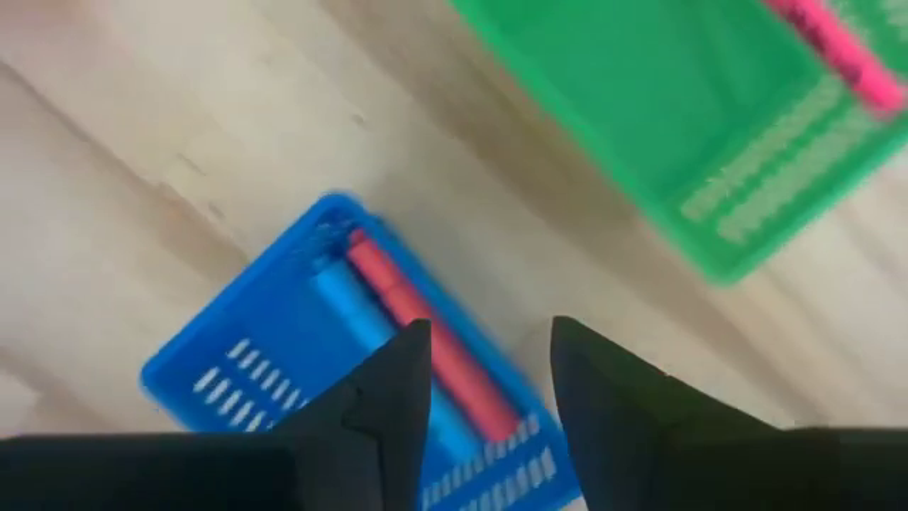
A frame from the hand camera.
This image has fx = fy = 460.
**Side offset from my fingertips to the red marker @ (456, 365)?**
The arm's lateral step to align the jaws with the red marker @ (456, 365) is 0.7 centimeters to the left.

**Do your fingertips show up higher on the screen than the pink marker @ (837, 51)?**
No.

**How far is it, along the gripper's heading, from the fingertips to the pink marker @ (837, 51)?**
Projected onto the approach axis, the distance from the fingertips to the pink marker @ (837, 51) comes to 7.1 centimeters.

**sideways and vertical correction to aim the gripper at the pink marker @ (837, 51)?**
Pointing the fingers straight at the pink marker @ (837, 51) calls for a shift of 11.9 centimeters to the right and 6.7 centimeters up.

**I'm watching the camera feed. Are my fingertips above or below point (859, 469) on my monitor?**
The fingertips appear above point (859, 469) in the 2D image.

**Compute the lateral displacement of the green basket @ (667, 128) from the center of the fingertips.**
In the left-right direction, the green basket is displaced from the claw by 8.4 centimeters to the right.

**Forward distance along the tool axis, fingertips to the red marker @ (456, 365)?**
Measured along the approach axis, the fingertips are short of the red marker @ (456, 365) by 8.8 centimeters.

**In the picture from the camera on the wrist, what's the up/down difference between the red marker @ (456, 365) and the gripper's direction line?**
The end-effector-frame vertical offset from the gripper line to the red marker @ (456, 365) comes out to 6.6 centimeters down.

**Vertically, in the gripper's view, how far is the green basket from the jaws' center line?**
Seen from the wrist camera, the green basket sits off the gripper axis vertically, at 3.9 centimeters up.

